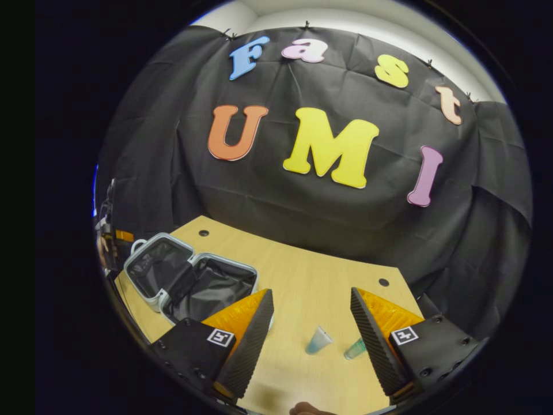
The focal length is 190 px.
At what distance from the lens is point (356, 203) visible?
70.4cm

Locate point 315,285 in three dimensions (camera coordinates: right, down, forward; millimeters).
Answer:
(129, 316, 589)

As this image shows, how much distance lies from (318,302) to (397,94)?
3.453ft

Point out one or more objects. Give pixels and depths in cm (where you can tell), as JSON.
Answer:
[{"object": "open suitcase", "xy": [157, 271]}, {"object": "table", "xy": [311, 271], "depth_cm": 67.2}]

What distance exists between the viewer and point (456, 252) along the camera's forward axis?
635 millimetres

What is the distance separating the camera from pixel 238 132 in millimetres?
835

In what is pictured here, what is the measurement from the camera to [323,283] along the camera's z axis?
1.964ft

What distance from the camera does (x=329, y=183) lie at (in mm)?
724

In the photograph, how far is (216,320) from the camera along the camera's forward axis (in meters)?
0.09

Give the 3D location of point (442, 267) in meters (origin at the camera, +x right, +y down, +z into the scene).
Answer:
(0.964, 0.417, 0.688)

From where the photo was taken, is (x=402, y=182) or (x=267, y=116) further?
(x=267, y=116)

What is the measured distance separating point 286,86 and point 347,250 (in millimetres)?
954

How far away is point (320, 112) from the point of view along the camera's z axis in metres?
0.67

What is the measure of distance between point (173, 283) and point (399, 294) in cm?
81.7

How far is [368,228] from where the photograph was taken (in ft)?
2.41

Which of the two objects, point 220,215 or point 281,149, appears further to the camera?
point 220,215

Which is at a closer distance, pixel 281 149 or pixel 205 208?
pixel 281 149

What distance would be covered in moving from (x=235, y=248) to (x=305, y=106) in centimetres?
75.8
